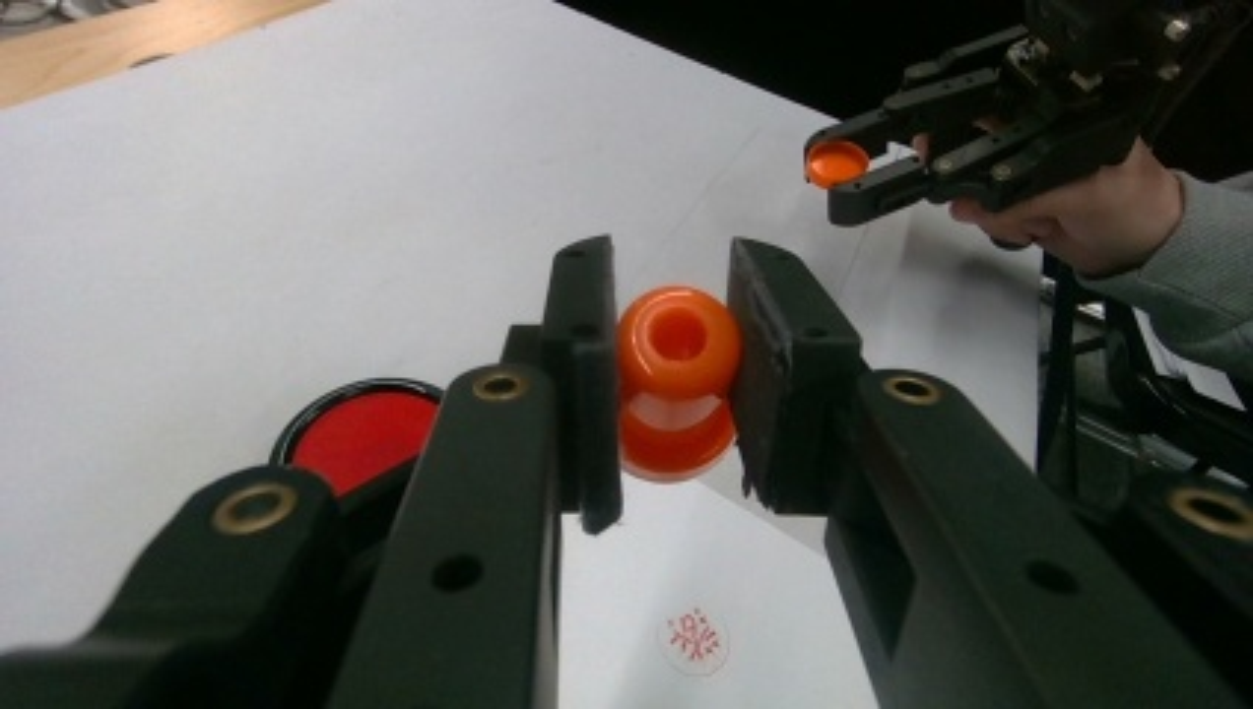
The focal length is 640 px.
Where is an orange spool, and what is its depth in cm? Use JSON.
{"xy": [675, 329], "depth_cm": 9.8}
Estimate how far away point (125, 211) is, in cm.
27.3
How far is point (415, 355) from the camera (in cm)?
25.5
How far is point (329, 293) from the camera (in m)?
0.267
